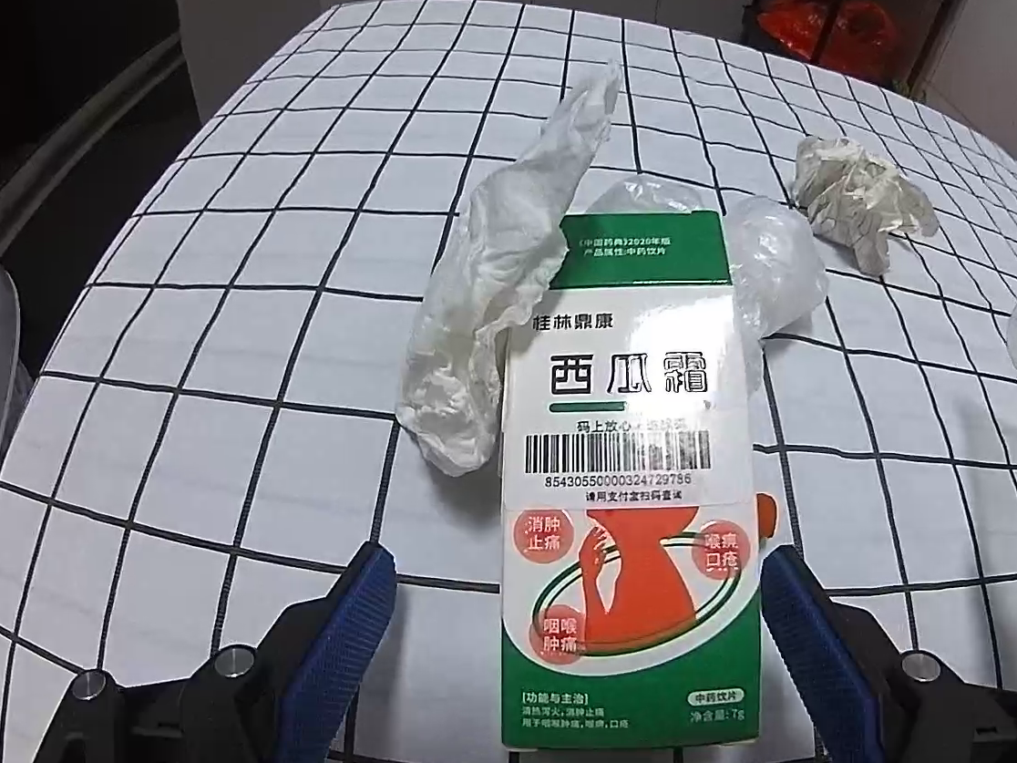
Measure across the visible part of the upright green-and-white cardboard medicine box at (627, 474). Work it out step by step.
Real span ≈ 5.1 cm
Edges: (501, 474), (753, 474)
Apparent span = 753 - 501 = 252 px
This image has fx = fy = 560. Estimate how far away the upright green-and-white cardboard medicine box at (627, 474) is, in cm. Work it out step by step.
Distance from the camera = focal length · real span / apparent span = 560 · 5.1 / 252 = 11.3 cm
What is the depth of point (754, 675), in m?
0.089
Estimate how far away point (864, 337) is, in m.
0.205
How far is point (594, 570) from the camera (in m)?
0.103
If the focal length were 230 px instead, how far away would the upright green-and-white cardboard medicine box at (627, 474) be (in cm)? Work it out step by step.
Distance from the camera = focal length · real span / apparent span = 230 · 5.1 / 252 = 4.7 cm
